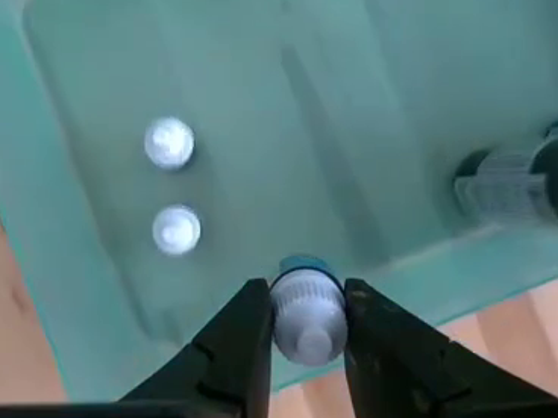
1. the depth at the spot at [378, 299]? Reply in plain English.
Its depth is about 9.3 cm.
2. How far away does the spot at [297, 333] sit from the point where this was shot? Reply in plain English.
Depth: 9.1 cm.
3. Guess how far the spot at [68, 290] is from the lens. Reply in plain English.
Depth: 21.1 cm.
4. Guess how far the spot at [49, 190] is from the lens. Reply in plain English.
Approximately 20.9 cm.
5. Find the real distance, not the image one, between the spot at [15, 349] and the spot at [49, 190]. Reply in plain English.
That's roughly 7.2 cm.
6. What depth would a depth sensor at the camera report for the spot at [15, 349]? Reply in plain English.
It's about 21.0 cm away.
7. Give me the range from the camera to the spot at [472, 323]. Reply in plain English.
Approximately 23.1 cm.
